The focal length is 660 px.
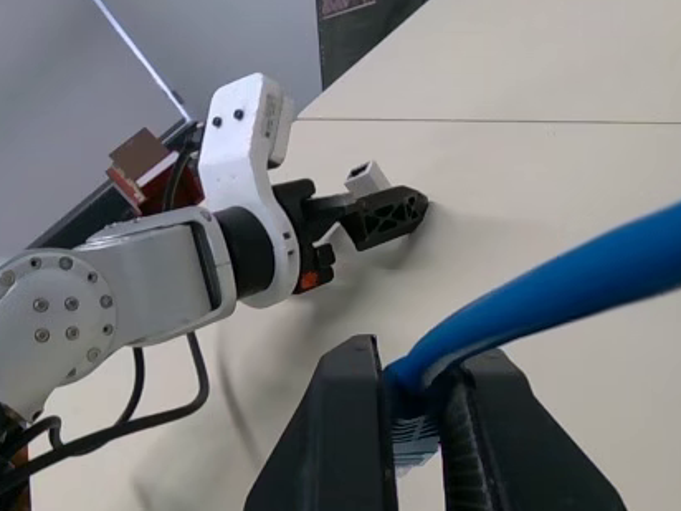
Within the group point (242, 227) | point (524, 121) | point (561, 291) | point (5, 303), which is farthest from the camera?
point (524, 121)

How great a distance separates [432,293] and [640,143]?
0.421 feet

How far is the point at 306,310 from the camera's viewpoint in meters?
0.391

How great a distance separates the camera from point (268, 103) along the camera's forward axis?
0.332 meters

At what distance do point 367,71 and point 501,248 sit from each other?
0.412 metres

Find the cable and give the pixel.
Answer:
(676, 238)

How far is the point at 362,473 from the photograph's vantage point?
63 mm

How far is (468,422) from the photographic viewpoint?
0.232 ft

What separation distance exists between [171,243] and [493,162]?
0.205 metres

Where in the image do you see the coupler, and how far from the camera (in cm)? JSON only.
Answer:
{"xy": [366, 172], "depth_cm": 40.1}

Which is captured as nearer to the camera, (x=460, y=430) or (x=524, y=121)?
(x=460, y=430)

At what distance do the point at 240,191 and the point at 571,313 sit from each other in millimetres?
281

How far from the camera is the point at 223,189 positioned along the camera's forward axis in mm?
333

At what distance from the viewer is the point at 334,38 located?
1.124 m

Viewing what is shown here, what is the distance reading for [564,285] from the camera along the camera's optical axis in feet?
0.194

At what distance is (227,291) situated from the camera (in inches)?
12.29

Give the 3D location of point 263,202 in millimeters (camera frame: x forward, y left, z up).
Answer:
(325, 38, 26)

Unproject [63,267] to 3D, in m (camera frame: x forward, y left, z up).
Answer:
(0.262, 0.112, -0.005)

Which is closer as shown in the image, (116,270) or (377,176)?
(116,270)
